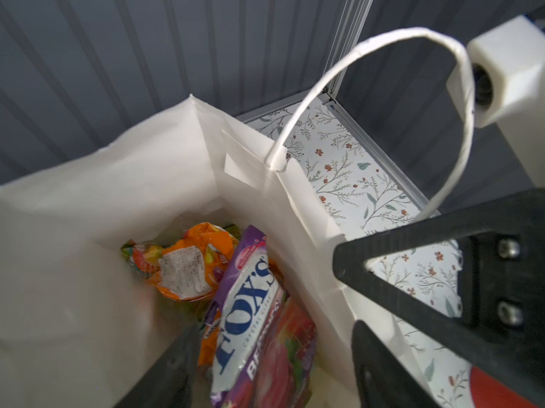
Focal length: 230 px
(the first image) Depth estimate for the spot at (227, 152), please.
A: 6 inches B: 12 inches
A
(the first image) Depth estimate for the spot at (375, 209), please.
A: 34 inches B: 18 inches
B
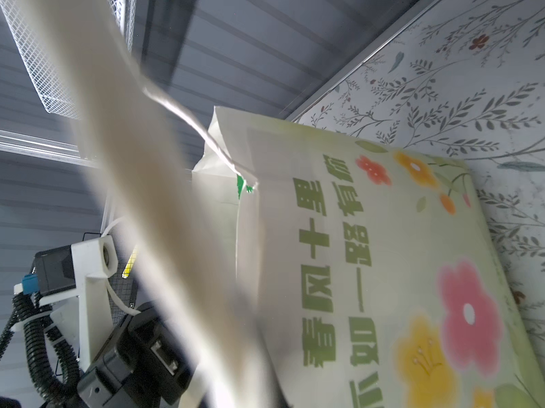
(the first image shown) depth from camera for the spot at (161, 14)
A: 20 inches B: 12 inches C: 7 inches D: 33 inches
B
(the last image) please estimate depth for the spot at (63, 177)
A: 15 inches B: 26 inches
B
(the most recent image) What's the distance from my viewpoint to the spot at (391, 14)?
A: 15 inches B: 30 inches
A
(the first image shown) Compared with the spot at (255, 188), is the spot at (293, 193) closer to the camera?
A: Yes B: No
A
